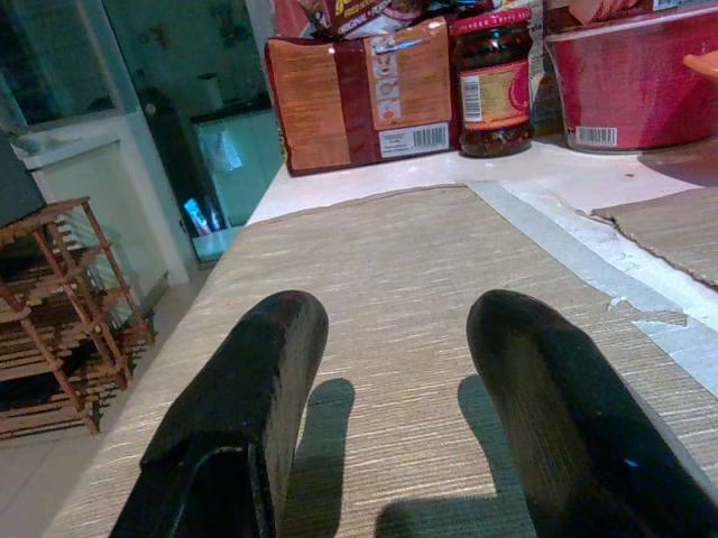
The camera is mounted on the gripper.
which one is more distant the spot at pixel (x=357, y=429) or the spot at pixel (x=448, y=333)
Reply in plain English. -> The spot at pixel (x=448, y=333) lies farther out.
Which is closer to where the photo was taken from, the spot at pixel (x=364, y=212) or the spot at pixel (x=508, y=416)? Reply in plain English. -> The spot at pixel (x=508, y=416), it seems.
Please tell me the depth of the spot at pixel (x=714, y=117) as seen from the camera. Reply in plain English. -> Maybe 31.1 cm.
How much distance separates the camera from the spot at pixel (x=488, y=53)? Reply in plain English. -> The camera is 35.3 cm from the spot at pixel (x=488, y=53).
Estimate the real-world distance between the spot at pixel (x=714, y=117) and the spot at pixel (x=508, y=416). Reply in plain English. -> Estimated: 33.7 cm.
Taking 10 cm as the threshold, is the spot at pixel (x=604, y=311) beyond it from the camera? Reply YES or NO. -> YES
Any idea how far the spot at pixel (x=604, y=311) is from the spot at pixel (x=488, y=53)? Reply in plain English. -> My estimate is 26.6 cm.
